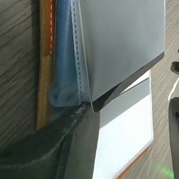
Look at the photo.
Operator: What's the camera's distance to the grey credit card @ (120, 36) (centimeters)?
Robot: About 14.1 centimeters.
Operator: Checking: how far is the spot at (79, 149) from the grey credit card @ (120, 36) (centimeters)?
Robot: Estimated: 6.3 centimeters.
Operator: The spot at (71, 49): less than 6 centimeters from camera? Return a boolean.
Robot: False
